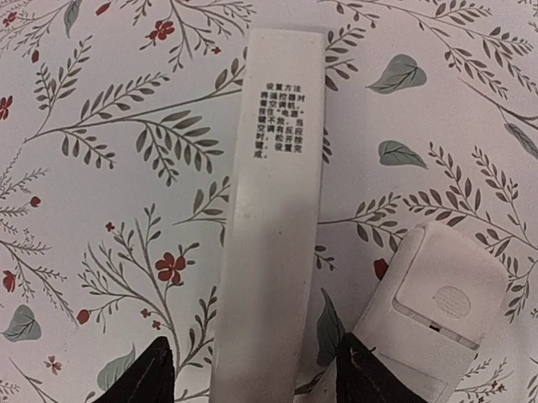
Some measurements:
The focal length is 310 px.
the long slim white remote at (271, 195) forward distance from tips along the gripper's pointing direction: 23 millimetres
in-hand camera vertical offset from the tool axis to the long slim white remote: Up by 46 millimetres
the long slim white remote left/right from fingers: Right by 5 millimetres
